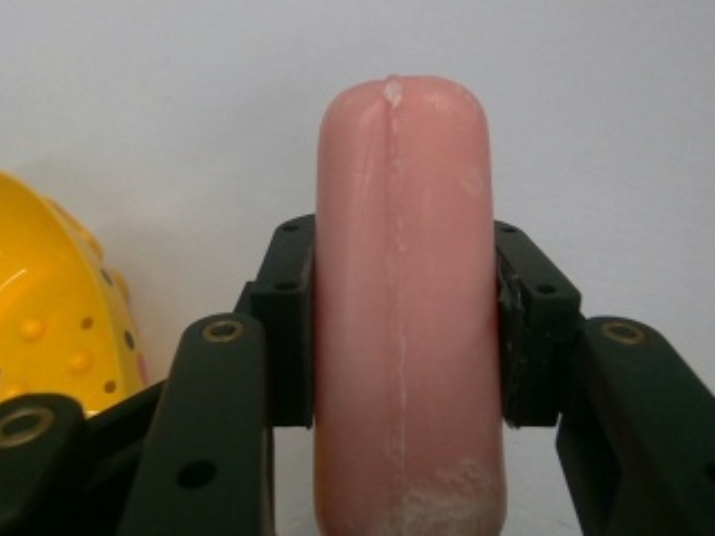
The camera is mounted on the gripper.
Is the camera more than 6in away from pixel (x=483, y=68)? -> yes
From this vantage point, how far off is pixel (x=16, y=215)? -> Somewhere near 15.2cm.
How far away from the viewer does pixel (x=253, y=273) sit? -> About 19.4cm.
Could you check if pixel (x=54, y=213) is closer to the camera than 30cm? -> yes
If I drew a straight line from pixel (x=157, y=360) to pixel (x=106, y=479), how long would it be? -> 12.8cm or so.
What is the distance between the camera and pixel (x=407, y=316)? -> Roughly 7.5cm from the viewpoint.
